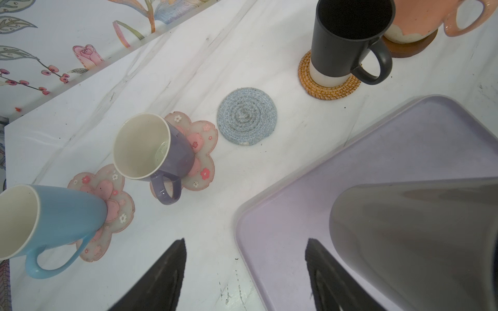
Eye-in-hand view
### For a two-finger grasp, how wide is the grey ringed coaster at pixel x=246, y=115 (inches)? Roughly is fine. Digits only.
4

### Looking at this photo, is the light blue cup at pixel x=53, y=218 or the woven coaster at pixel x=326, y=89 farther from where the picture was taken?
woven coaster

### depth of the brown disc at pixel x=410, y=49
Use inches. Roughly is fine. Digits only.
11

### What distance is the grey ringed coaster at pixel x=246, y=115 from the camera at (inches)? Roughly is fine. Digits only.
12

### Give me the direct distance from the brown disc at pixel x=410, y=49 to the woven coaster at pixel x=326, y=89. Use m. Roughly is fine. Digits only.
0.15

